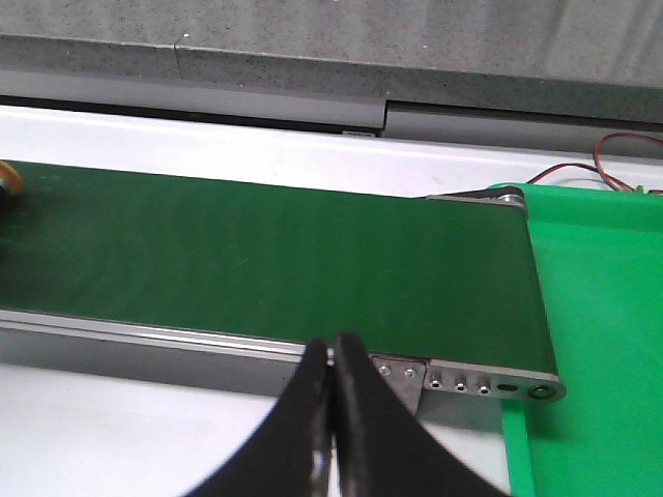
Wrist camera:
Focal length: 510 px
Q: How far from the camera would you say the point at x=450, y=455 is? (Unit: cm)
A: 6.9 cm
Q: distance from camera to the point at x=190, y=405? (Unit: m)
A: 0.360 m
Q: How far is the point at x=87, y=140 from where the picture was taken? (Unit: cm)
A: 57.8 cm
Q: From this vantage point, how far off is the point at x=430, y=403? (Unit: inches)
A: 14.3 in
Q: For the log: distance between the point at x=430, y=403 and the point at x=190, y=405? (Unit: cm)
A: 16.9 cm
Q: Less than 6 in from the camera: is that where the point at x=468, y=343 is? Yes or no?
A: No
